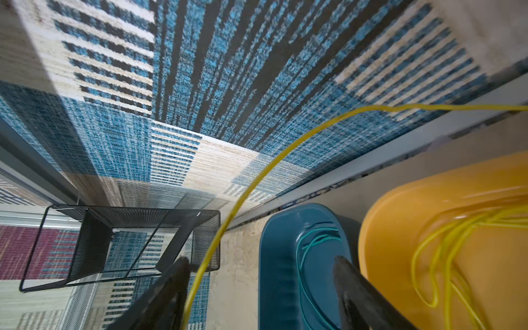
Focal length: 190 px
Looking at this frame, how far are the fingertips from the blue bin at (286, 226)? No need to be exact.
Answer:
20 centimetres
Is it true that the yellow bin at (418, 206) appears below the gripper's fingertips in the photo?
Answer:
no
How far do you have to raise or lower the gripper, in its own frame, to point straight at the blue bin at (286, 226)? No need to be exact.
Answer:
12 centimetres down
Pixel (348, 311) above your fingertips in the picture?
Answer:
no
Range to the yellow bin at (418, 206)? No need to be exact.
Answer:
14 centimetres
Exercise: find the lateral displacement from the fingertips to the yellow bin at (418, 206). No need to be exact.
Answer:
12 centimetres to the right
